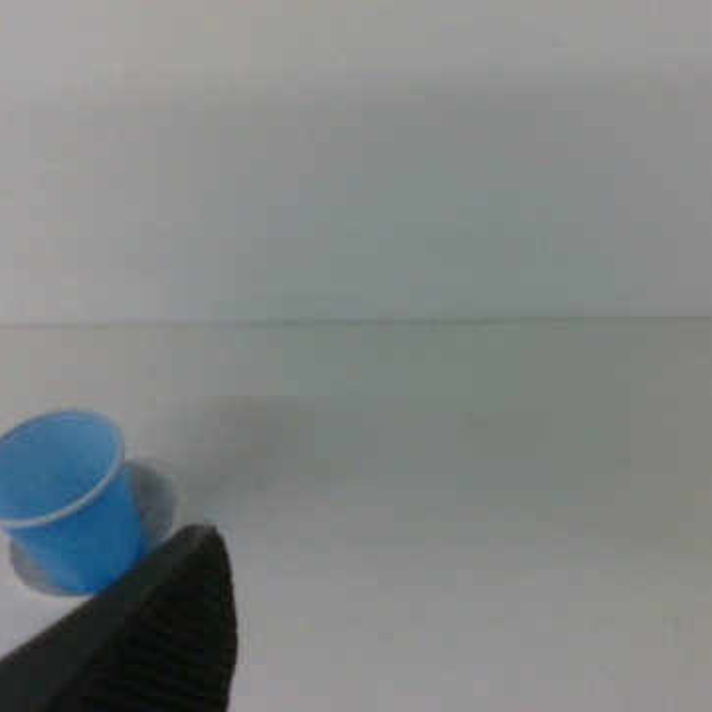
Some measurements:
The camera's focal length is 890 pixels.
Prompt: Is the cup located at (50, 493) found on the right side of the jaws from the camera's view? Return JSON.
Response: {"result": false}

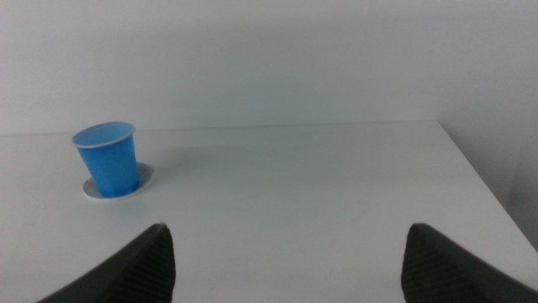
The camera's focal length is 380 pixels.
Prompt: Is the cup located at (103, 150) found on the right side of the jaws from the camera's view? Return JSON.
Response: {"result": false}

